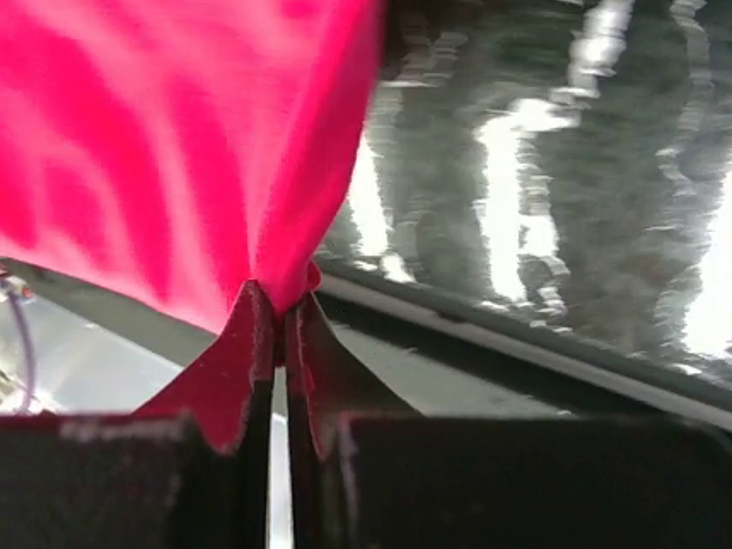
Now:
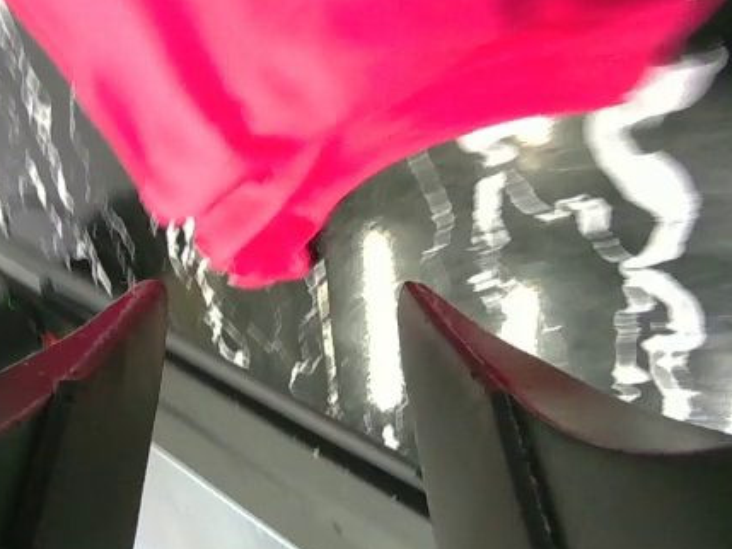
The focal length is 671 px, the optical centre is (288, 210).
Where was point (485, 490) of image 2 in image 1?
on the gripper
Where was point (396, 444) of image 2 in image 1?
[410, 275]
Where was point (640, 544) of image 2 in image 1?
on the gripper
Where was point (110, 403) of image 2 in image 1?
on the gripper
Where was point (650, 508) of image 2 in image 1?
on the gripper
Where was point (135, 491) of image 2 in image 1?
on the gripper
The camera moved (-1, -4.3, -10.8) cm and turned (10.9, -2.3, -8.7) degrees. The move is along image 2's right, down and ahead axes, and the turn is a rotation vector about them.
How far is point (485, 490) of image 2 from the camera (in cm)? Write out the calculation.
Same point in image 1: it moves with the camera, so can't triangulate
Depth ~ 8.8 cm
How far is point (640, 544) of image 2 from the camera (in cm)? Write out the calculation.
Same point in image 1: it moves with the camera, so can't triangulate
Depth ~ 5.5 cm
